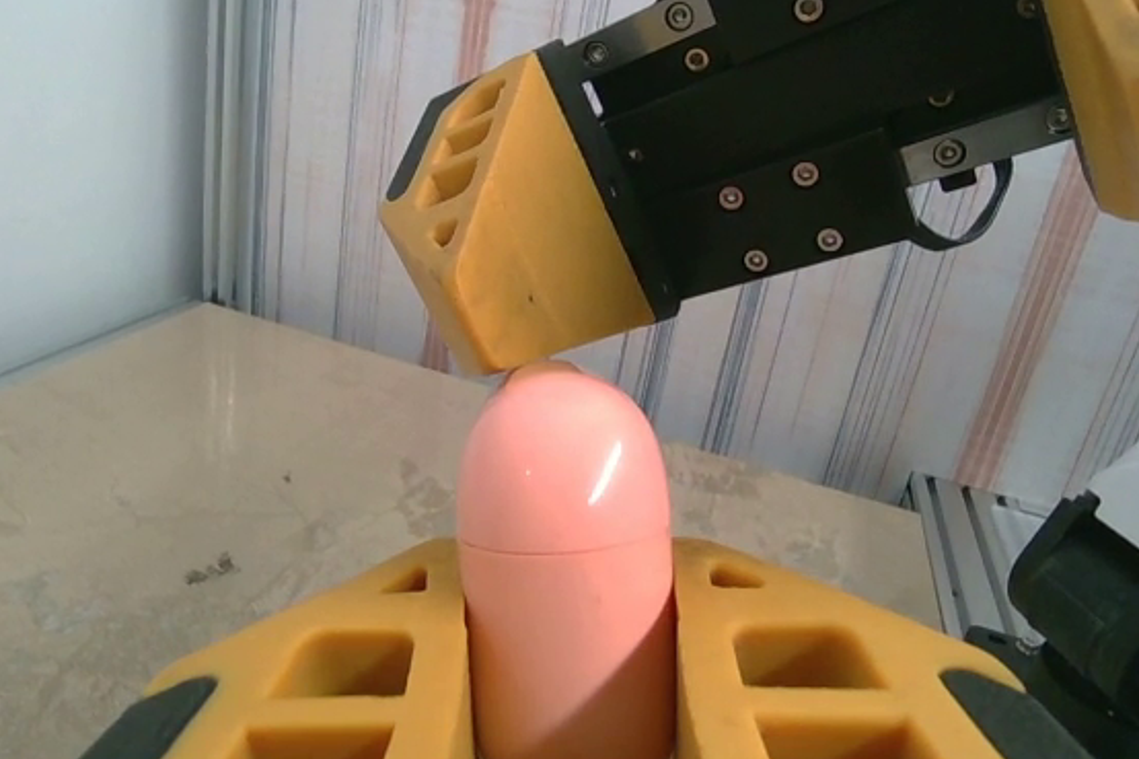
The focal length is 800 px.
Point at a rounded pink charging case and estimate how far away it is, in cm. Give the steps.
Pixel: (564, 539)
Endpoints: (462, 579), (672, 572)
Span in the image = sqrt((672 - 462)**2 + (579 - 572)**2) = 210 px
True span ~ 1.9 cm
Depth = focal length * true span / span in the image = 800 * 1.9 / 210 = 7.2 cm
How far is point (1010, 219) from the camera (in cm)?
64.9
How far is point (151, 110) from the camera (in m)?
0.809
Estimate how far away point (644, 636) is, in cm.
7.2
